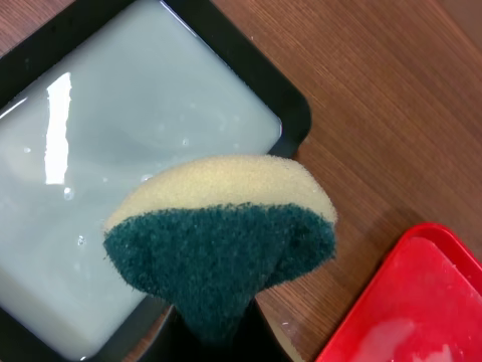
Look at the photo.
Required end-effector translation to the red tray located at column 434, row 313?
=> 21.3 cm right, 18.2 cm down, 15.8 cm forward.
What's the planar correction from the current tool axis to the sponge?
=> 0.2 cm right, 3.7 cm up.
